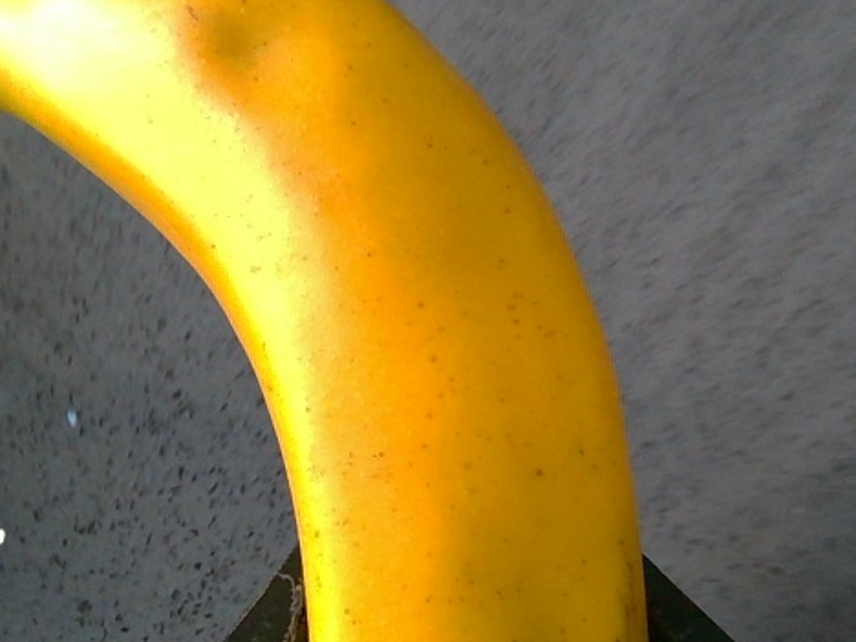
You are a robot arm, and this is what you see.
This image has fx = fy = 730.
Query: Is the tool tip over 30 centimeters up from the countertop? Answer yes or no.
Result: No
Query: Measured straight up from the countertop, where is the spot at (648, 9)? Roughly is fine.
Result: ~0 centimeters
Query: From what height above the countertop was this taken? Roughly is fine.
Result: ~21 centimeters
